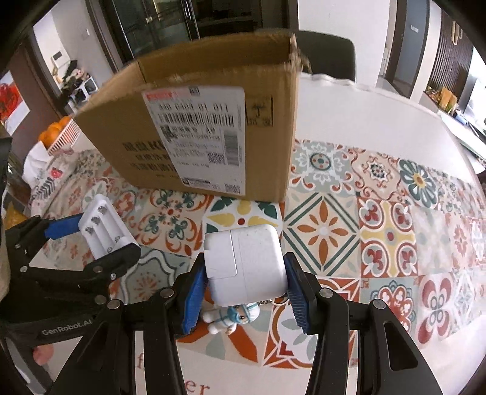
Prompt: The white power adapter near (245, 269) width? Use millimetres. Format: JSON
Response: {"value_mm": 42}

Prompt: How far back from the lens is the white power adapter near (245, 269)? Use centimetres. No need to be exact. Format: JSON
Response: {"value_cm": 10}

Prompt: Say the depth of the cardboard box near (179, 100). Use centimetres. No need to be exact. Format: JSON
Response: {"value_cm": 10}

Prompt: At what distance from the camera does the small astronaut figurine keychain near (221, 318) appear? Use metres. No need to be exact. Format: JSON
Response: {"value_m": 0.15}

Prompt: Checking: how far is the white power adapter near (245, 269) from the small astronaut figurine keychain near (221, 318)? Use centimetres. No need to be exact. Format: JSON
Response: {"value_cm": 8}

